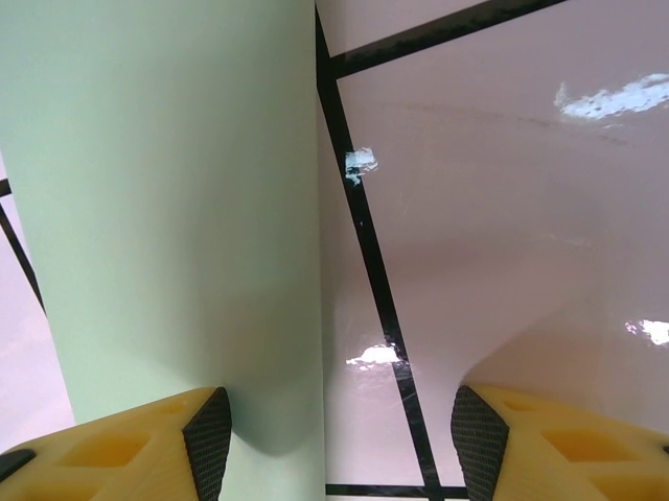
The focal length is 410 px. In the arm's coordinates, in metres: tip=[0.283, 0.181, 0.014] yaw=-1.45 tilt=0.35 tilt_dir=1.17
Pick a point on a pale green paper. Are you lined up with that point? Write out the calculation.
Pale green paper: pixel (159, 119)
Where the gripper would land: (350, 391)
Gap right in the picture: about -0.042 m
Gap up in the picture: about 0.063 m
Picture right, in the arm's axes = (cos(yaw), sin(yaw)) = (cos(-1.45), sin(-1.45)) = (0.121, -0.993)
Picture up, in the arm's axes = (-sin(yaw), cos(yaw)) = (0.993, 0.121)
Move = gap right * picture right + gap up * picture up = -0.042 * (0.121, -0.993) + 0.063 * (0.993, 0.121) = (0.057, 0.049) m
New position = tip + move = (0.283, 0.181) + (0.057, 0.049) = (0.340, 0.230) m
Length of the move = sqrt(0.057^2 + 0.049^2) = 0.075 m
Lined up (within 0.02 m)? 0.075 >= 0.02, so no
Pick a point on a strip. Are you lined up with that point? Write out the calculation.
Strip: pixel (486, 15)
Where the gripper would land: (350, 391)
Gap right in the picture: about 0.025 m
Gap up in the picture: about 0.078 m
Picture right, in the arm's axes = (cos(yaw), sin(yaw)) = (cos(-1.45), sin(-1.45)) = (0.121, -0.993)
Picture up, in the arm's axes = (-sin(yaw), cos(yaw)) = (0.993, 0.121)
Move = gap right * picture right + gap up * picture up = 0.025 * (0.121, -0.993) + 0.078 * (0.993, 0.121) = (0.080, -0.015) m
New position = tip + move = (0.283, 0.181) + (0.080, -0.015) = (0.363, 0.166) m
Length of the move = sqrt(0.080^2 + (-0.015)^2) = 0.081 m
Lined up (within 0.02 m)? 0.081 >= 0.02, so no
